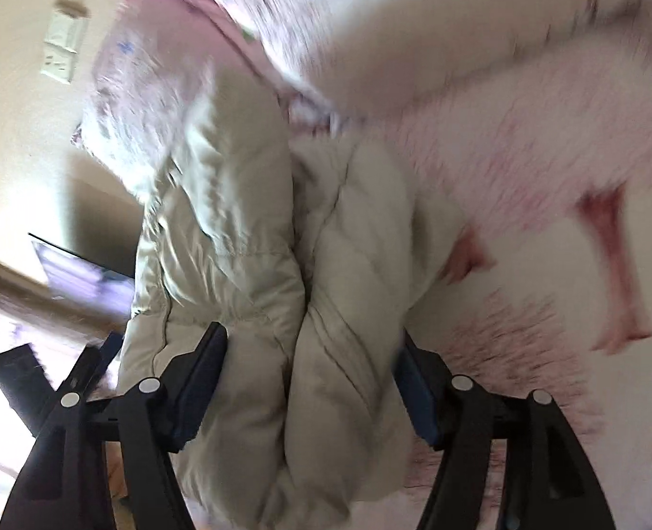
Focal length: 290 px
In this image, pixel 79,146 is behind pixel 510,178 by roughly 315 millimeters.
In terms of distance to the camera, between pixel 511,347 and pixel 372,74 the larger belongs to pixel 372,74.
As for pixel 233,16 and pixel 506,88, the farther away is pixel 233,16.
The image puts pixel 494,102 at a depth of 198 millimeters.
Straight-line distance, pixel 233,16 to pixel 372,74: 183 millimeters.
